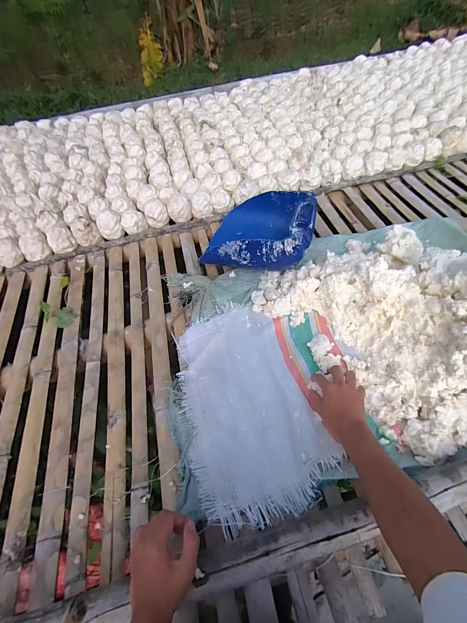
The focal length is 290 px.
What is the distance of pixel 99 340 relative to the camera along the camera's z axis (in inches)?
31.36

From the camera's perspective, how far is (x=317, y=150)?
1.138 metres

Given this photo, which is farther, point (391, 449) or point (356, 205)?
point (356, 205)

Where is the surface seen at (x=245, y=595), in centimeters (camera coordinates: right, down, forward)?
(2.0, 46.4, 46.8)

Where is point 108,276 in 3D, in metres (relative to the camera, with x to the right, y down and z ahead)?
(-0.414, -0.117, 0.948)

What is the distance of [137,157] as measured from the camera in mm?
1191

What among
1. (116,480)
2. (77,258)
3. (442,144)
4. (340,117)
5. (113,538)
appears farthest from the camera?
(340,117)

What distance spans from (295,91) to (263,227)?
0.956 metres

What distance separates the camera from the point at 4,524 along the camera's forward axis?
55.7cm

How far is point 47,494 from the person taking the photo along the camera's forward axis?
575 mm

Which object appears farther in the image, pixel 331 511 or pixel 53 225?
pixel 53 225

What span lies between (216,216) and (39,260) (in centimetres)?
63.0

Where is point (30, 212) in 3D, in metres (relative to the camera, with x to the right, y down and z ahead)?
(-0.730, -0.358, 1.035)

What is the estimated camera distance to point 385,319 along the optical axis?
687mm

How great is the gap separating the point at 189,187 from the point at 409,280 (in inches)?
31.63

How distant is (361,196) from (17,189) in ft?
4.278

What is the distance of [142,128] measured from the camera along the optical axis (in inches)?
52.10

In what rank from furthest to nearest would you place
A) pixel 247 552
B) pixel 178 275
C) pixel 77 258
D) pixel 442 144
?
pixel 442 144 → pixel 77 258 → pixel 178 275 → pixel 247 552

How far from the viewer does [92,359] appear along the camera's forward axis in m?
0.763

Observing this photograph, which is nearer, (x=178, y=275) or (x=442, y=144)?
(x=178, y=275)

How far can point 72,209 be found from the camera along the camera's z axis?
3.356 feet

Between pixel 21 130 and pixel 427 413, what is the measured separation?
1911 mm

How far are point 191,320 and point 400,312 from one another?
0.514m
